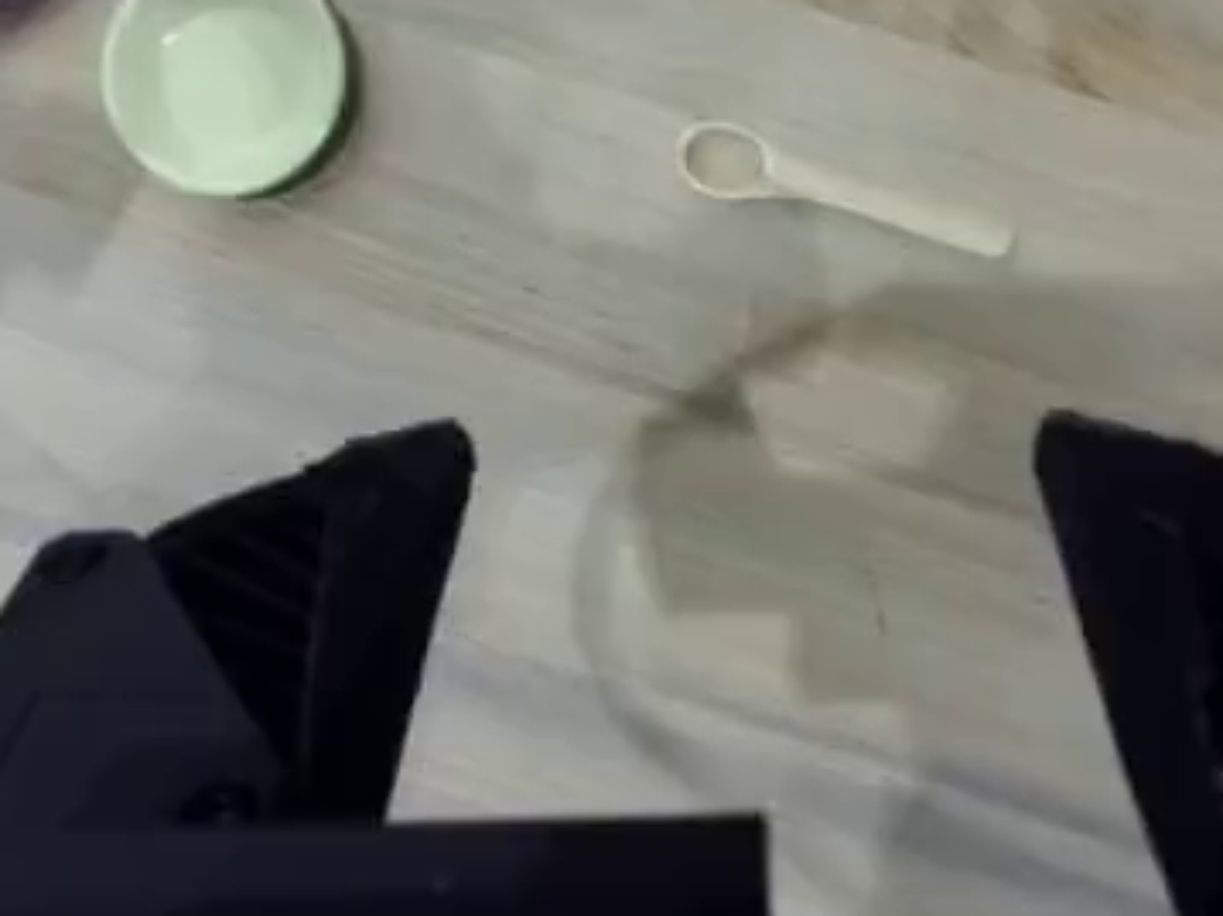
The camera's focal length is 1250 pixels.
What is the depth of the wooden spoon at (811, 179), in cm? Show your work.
True span ≈ 10.7 cm
Edge pixels: (678, 150), (1002, 221)
Span in pixels = sqrt((1002 - 678)^2 + (221 - 150)^2) = 332 px
Depth = focal length * true span / span in pixels = 1250 * 10.7 / 332 = 40.3 cm
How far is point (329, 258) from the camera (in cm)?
41.2
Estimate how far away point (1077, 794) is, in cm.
40.5
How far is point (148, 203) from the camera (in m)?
0.414
